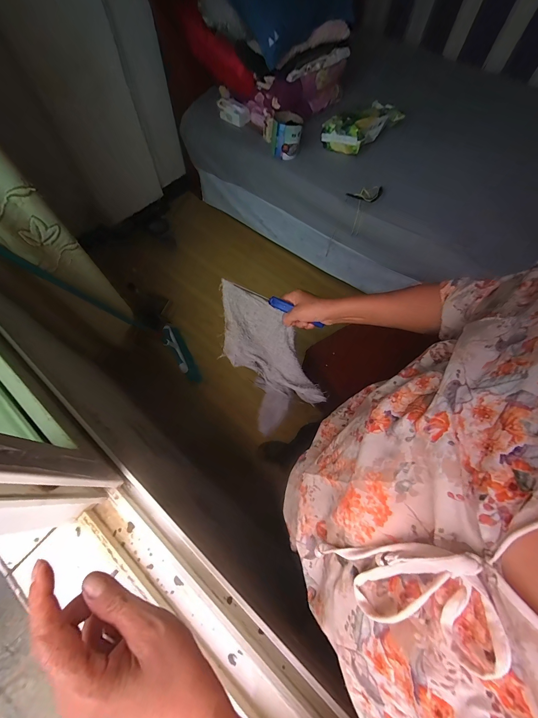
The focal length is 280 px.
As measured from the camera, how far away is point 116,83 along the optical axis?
4.305ft

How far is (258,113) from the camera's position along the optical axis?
1438 millimetres

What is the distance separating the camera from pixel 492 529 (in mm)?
159

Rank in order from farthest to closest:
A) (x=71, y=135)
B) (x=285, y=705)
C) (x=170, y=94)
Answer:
(x=170, y=94)
(x=71, y=135)
(x=285, y=705)

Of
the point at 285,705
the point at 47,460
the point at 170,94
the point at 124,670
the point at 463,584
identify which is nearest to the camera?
the point at 463,584

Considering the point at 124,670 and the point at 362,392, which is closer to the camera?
the point at 124,670

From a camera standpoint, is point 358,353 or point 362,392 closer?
point 362,392

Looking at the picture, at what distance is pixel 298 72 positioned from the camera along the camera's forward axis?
1.304 meters

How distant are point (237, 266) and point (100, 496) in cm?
161.2

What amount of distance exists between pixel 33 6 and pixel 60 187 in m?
0.605

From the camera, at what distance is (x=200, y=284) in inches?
71.34

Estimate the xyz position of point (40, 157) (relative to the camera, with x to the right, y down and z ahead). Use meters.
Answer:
(-1.065, -0.939, 1.322)

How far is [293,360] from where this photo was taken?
0.609m

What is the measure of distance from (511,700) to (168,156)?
6.966ft

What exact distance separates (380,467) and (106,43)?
1893 mm

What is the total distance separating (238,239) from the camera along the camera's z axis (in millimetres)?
1816

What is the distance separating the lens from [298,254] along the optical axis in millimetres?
1538

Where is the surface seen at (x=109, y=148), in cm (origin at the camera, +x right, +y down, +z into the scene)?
(-83.1, -109.2, 147.5)

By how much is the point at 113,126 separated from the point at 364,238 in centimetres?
137.3

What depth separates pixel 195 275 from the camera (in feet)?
5.934

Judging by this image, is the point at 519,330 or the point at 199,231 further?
the point at 199,231

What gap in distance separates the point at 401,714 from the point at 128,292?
1.529 meters

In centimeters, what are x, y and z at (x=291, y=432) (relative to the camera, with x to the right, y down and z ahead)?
(10.1, 33.0, 127.0)
